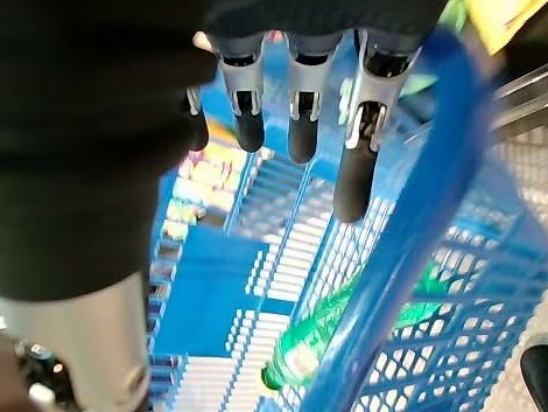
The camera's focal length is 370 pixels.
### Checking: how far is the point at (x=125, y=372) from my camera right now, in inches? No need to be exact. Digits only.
3

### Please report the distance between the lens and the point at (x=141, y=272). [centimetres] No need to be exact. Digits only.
7

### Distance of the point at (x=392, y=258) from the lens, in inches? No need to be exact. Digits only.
5

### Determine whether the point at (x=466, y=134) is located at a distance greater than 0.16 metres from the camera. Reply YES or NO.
NO

